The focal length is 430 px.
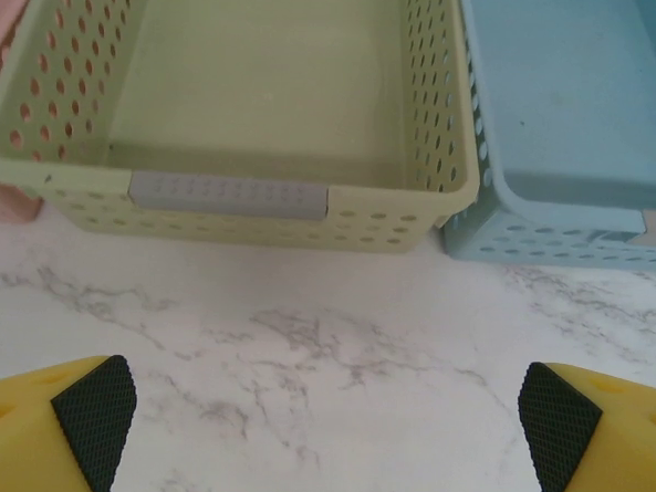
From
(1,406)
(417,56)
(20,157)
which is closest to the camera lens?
(1,406)

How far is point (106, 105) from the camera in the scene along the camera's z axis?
268mm

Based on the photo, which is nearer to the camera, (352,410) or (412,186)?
(352,410)

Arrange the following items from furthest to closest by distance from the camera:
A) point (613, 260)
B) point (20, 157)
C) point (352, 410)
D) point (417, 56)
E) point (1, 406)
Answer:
point (417, 56) > point (613, 260) > point (352, 410) > point (20, 157) > point (1, 406)

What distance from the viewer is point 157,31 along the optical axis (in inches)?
12.22

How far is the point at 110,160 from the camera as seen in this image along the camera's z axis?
265mm

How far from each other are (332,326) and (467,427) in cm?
8.8

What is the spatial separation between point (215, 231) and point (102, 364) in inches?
6.05

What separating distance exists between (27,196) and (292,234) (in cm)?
14.7

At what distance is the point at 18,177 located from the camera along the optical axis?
0.549ft

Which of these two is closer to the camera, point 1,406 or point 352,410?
point 1,406

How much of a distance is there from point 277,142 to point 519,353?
19.4 cm

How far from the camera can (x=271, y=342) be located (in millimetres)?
233

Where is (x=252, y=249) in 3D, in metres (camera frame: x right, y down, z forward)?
(-0.044, 0.002, 0.253)

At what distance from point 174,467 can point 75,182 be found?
13.9cm

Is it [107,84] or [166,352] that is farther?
[107,84]

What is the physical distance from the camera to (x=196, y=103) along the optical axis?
11.37 inches

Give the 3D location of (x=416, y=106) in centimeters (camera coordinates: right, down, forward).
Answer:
(5.6, -8.9, 27.5)

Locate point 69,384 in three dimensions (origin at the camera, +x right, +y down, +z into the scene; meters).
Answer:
(-0.046, 0.025, 0.076)

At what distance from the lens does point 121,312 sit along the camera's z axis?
9.12 inches

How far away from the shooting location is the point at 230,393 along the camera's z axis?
0.221 metres

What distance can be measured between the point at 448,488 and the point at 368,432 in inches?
1.85

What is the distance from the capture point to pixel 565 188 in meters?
0.287
